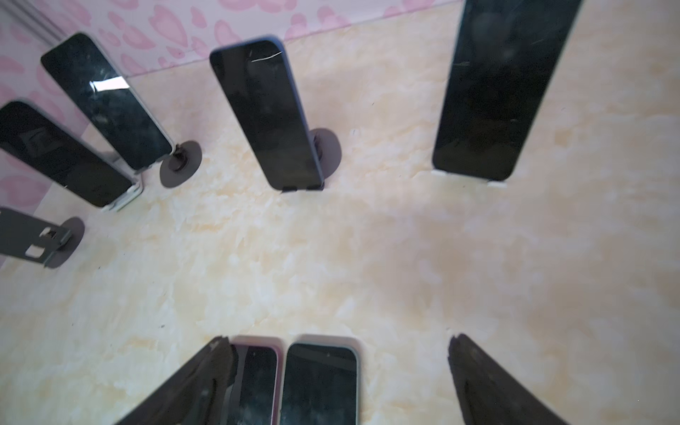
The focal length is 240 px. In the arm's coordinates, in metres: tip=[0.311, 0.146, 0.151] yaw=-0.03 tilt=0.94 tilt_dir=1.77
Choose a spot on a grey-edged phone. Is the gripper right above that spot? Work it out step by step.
Grey-edged phone: pixel (76, 64)
Where the gripper would land: (382, 340)
Error right in the picture ≈ -0.315 m
Error up in the picture ≈ 0.278 m
Picture right, in the arm's axes = (cos(yaw), sin(yaw)) = (cos(-0.03), sin(-0.03)) = (1.000, -0.030)
Picture up, in the arm's axes = (-sin(yaw), cos(yaw)) = (0.030, 1.000)
Move = error right · picture right + error up · picture up = -0.315 · (1.000, -0.030) + 0.278 · (0.030, 1.000) = (-0.307, 0.287) m
Goal = tip + move = (0.311, 0.146) + (-0.307, 0.287) = (0.004, 0.433) m
Length of the move = √((-0.307)² + 0.287²) = 0.420 m
Lined up (within 0.02 m)? 0.420 ≥ 0.02, so no
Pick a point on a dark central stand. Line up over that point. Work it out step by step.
Dark central stand: pixel (180, 164)
Where the gripper would land: (382, 340)
Error right in the picture ≈ -0.303 m
Error up in the picture ≈ 0.241 m
Picture right, in the arm's axes = (cos(yaw), sin(yaw)) = (cos(-0.03), sin(-0.03)) = (1.000, -0.030)
Picture up, in the arm's axes = (-sin(yaw), cos(yaw)) = (0.030, 1.000)
Move = error right · picture right + error up · picture up = -0.303 · (1.000, -0.030) + 0.241 · (0.030, 1.000) = (-0.296, 0.250) m
Goal = tip + move = (0.311, 0.146) + (-0.296, 0.250) = (0.015, 0.396) m
Length of the move = √((-0.296)² + 0.250²) = 0.387 m
Lined up before moving (within 0.02 m)? 0.387 ≥ 0.02, so no
